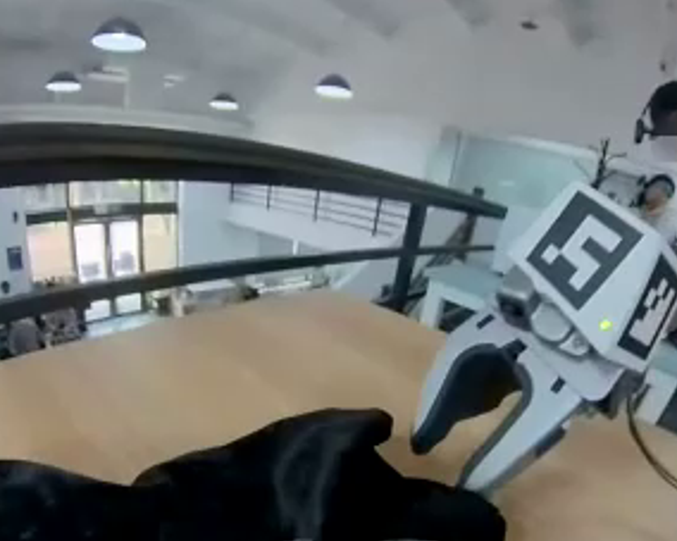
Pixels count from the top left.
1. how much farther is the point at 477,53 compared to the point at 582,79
around 26.3 inches
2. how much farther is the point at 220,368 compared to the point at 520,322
around 6.6 inches
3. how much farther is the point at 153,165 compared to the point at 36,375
around 7.8 inches
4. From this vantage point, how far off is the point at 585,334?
around 6.2 inches
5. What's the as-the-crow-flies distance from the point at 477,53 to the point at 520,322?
around 240.2 inches
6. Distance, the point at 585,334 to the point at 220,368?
around 13.6 inches
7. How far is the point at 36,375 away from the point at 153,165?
around 12.8 inches
